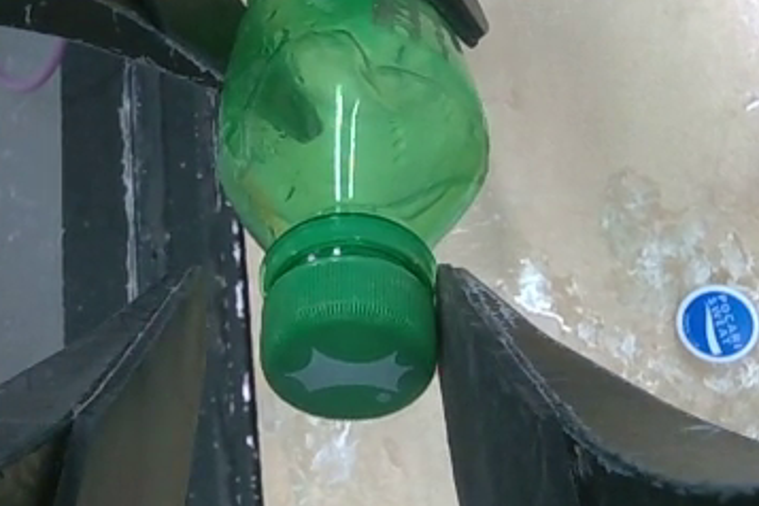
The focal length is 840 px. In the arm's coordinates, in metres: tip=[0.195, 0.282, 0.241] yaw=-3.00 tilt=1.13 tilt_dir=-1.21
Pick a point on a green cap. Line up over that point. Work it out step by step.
Green cap: pixel (347, 319)
Spot straight below the gripper: (317, 285)
Offset right in the picture ≈ 0.011 m
Offset up in the picture ≈ -0.008 m
Picture right, in the arm's axes = (cos(yaw), sin(yaw)) = (cos(-3.00), sin(-3.00)) = (-0.990, -0.141)
Picture up, in the arm's axes = (-sin(yaw), cos(yaw)) = (0.141, -0.990)
Move = offset right * picture right + offset up * picture up = 0.011 * (-0.990, -0.141) + (-0.008) * (0.141, -0.990) = (-0.012, 0.006) m
Goal = tip + move = (0.195, 0.282) + (-0.012, 0.006) = (0.183, 0.288) m
Distance to move = sqrt((-0.012)^2 + 0.006^2) = 0.013 m
Lined up already (within 0.02 m)? 0.013 < 0.02, so yes
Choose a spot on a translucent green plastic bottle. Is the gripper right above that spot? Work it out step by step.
Translucent green plastic bottle: pixel (353, 128)
Spot straight below the gripper: (317, 285)
Offset right in the picture ≈ 0.003 m
Offset up in the picture ≈ 0.030 m
Picture right, in the arm's axes = (cos(yaw), sin(yaw)) = (cos(-3.00), sin(-3.00)) = (-0.990, -0.141)
Picture up, in the arm's axes = (-sin(yaw), cos(yaw)) = (0.141, -0.990)
Move = offset right * picture right + offset up * picture up = 0.003 * (-0.990, -0.141) + 0.030 * (0.141, -0.990) = (0.001, -0.030) m
Goal = tip + move = (0.195, 0.282) + (0.001, -0.030) = (0.196, 0.252) m
Distance to move = sqrt(0.001^2 + (-0.030)^2) = 0.030 m
Lined up (within 0.02 m)? 0.030 >= 0.02, so no
